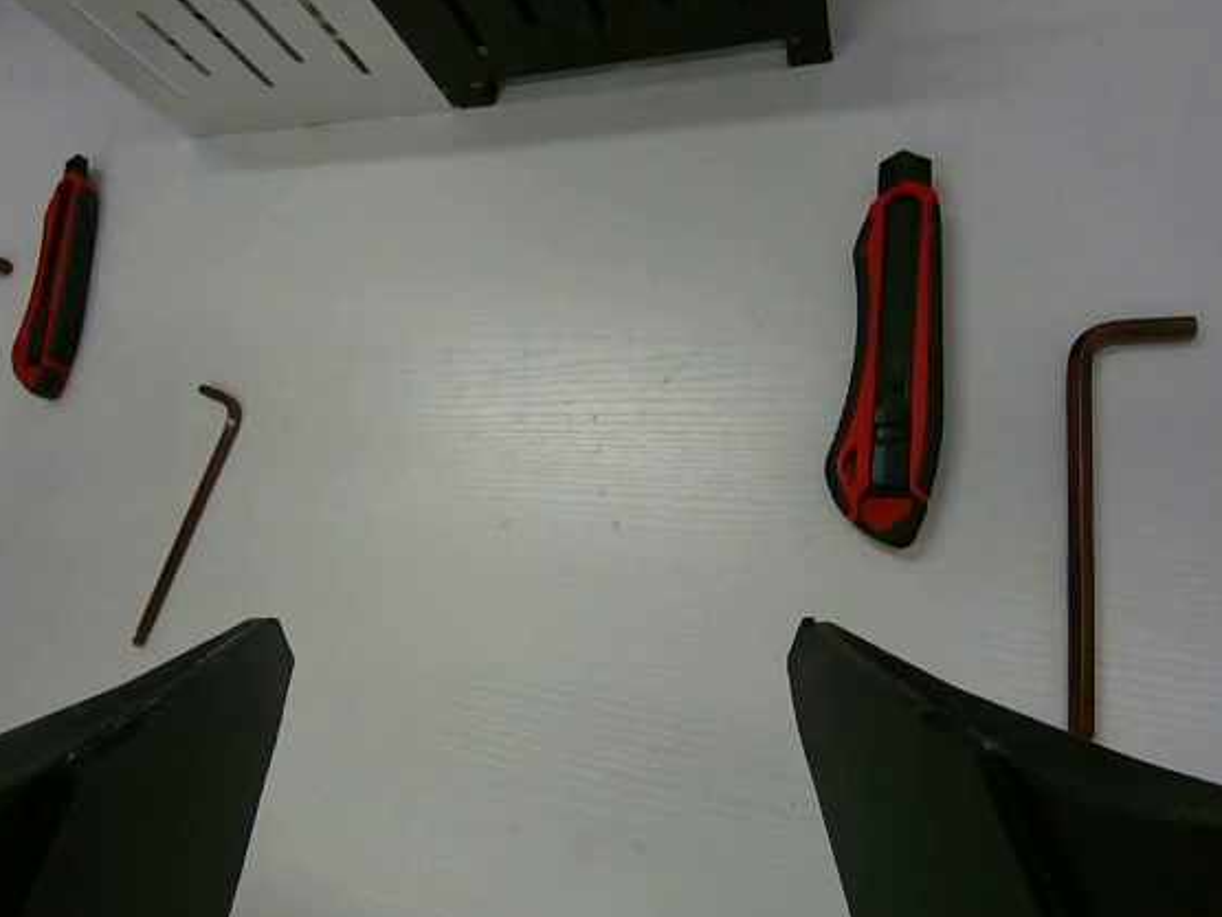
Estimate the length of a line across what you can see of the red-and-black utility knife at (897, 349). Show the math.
Physical size ≈ 15.4 cm
Edge pixels: (872, 536), (923, 159)
Apparent size = √((923 - 872)² + (536 - 159)²) = 380 px
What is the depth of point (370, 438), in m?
0.434
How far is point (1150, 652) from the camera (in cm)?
29.2
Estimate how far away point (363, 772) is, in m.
0.399
